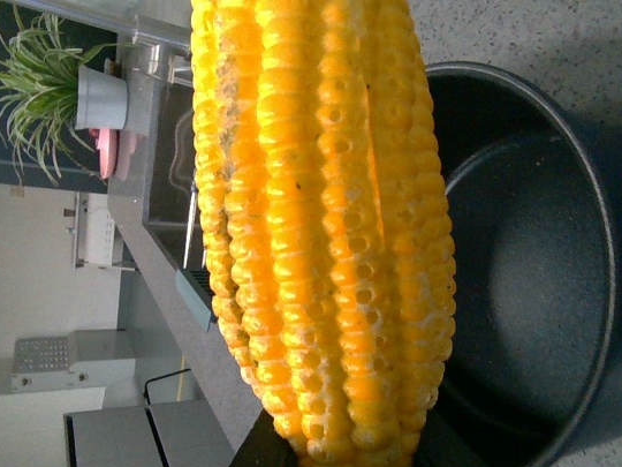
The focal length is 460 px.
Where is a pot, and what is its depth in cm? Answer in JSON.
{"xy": [553, 371], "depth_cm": 21.2}
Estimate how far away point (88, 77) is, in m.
1.220
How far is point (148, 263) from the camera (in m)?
1.042
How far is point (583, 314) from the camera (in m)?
0.201
